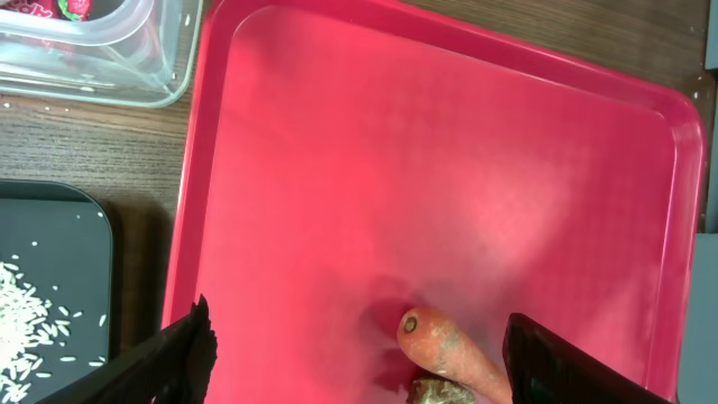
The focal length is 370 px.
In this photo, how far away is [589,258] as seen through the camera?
30.1 cm

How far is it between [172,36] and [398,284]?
8.08 inches

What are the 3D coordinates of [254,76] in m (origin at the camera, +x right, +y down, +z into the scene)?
(-0.064, -0.077, 0.220)

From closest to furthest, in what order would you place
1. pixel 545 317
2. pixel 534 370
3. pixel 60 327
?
1. pixel 534 370
2. pixel 60 327
3. pixel 545 317

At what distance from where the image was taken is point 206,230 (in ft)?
0.703

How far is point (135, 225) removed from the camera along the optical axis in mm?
204

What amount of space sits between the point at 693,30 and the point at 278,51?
37.8cm

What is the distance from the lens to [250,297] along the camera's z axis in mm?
223

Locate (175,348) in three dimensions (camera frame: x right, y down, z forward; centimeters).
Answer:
(-3.9, 3.1, 7.7)

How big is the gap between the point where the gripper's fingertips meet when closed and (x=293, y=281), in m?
0.142

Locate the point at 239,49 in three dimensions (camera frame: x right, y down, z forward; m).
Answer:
(-0.072, -0.092, 0.217)

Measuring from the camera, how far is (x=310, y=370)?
236 mm

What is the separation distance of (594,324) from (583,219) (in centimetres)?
9.1

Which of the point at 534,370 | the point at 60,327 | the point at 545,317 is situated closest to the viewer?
the point at 534,370

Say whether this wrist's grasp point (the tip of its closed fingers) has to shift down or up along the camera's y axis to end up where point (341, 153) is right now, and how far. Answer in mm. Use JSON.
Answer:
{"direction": "up", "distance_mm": 66}

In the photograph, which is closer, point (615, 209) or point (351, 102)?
point (351, 102)

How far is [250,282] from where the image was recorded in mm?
223

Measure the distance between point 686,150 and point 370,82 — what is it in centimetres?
29.7

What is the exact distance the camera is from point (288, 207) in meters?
0.228

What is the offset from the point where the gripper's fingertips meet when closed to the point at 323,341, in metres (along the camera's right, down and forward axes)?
(-0.023, 0.057, 0.143)

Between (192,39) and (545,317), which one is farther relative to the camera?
(545,317)

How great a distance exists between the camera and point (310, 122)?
23.1cm

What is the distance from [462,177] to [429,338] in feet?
0.374

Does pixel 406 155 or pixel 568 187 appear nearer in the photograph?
pixel 406 155

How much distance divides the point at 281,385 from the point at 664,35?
1.401 feet

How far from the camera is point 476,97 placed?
0.869 feet

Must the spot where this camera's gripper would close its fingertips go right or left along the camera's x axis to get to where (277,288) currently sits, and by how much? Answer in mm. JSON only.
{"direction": "left", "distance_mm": 50}
